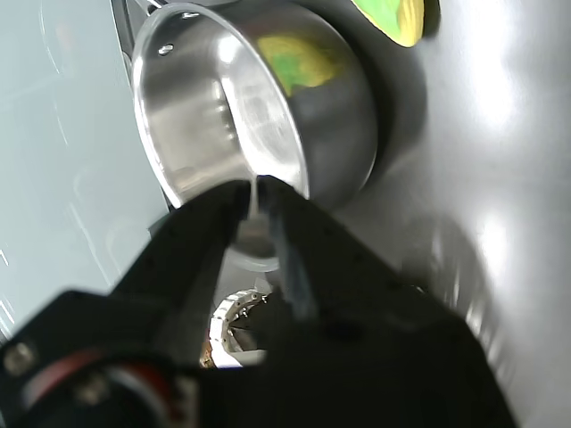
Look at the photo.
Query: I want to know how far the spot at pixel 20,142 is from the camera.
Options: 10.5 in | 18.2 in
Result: 18.2 in
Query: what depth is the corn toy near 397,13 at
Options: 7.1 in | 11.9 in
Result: 7.1 in
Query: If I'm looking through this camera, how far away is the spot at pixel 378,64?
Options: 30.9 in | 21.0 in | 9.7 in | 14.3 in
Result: 9.7 in
